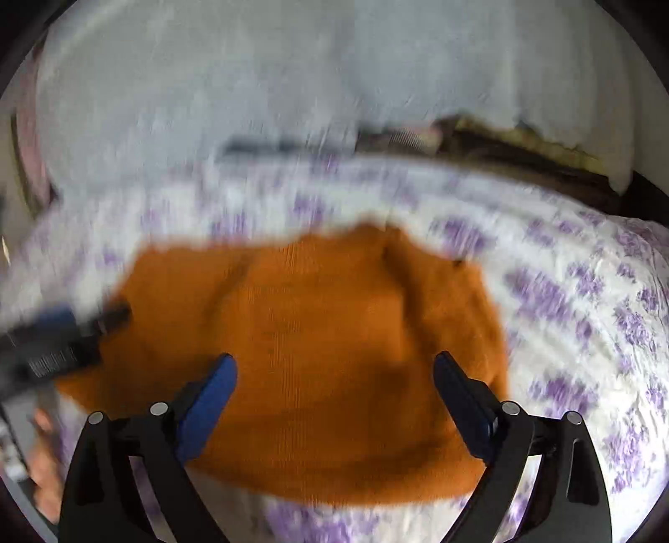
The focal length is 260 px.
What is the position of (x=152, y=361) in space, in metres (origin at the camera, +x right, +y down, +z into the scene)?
(-0.114, 0.048, 0.125)

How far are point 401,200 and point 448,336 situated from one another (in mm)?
152

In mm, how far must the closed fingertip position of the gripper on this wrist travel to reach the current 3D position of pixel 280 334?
33

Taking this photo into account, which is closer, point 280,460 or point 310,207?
point 280,460

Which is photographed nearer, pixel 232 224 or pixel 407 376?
pixel 407 376

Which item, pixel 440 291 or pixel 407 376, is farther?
pixel 440 291

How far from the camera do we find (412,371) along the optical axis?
118 mm

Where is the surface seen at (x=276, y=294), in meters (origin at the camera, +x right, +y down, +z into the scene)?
(-0.038, 0.007, 0.158)

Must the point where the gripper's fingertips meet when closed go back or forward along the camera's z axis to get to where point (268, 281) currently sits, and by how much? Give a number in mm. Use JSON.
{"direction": "forward", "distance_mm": 38}

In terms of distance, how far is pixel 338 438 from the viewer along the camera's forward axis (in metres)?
0.099

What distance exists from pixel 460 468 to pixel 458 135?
493 mm

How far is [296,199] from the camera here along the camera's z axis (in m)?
0.260

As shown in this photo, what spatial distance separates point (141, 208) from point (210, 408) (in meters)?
0.366

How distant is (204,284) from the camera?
175 millimetres

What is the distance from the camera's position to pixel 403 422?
102 mm

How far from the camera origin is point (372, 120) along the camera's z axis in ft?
1.222

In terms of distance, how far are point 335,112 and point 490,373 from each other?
44.7cm

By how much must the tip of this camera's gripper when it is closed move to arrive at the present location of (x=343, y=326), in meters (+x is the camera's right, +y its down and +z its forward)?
(0.002, -0.014, 0.009)

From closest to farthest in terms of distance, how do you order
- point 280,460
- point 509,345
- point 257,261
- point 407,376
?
point 280,460 < point 407,376 < point 509,345 < point 257,261

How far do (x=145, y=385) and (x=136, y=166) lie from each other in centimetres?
63.3

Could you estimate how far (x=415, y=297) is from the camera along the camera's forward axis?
148mm

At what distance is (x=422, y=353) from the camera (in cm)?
12.4

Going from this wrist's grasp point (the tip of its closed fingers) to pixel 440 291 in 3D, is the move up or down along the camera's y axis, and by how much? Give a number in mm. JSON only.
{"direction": "up", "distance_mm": 32}

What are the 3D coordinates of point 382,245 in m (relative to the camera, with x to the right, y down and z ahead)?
(0.032, -0.027, 0.179)

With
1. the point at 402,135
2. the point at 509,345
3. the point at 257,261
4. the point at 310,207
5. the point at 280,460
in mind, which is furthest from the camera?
the point at 402,135

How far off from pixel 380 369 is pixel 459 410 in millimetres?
47

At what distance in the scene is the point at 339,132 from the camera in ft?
1.336
